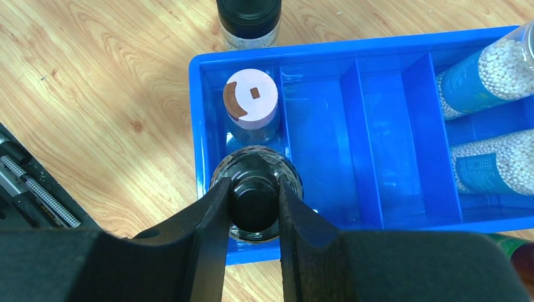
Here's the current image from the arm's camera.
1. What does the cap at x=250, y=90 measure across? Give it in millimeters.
approx. 45 millimeters
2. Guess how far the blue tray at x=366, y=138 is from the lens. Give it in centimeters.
approx. 28.6 centimeters
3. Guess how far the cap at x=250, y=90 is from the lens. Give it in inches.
approx. 9.1 inches
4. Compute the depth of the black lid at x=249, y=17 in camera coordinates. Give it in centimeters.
approx. 24.5 centimeters
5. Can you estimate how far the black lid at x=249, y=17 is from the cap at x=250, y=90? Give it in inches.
approx. 2.8 inches
